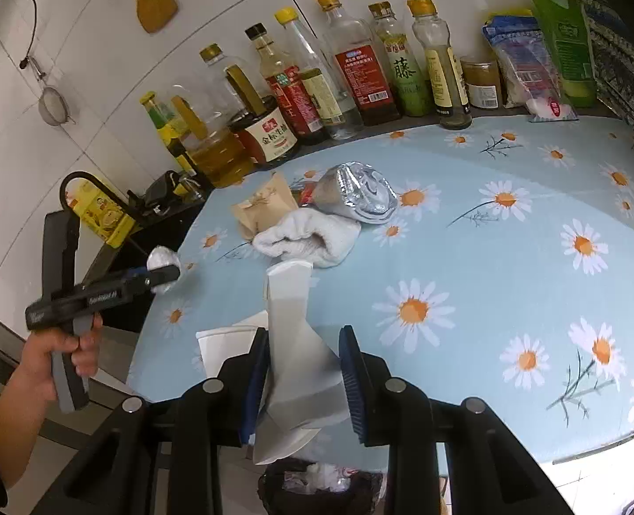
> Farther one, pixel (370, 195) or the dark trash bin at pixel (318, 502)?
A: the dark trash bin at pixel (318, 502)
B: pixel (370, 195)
A: the dark trash bin at pixel (318, 502)
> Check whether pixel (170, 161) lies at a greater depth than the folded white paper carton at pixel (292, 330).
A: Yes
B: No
A: Yes
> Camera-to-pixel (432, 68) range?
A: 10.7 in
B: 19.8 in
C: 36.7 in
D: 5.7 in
A: 10.7 in
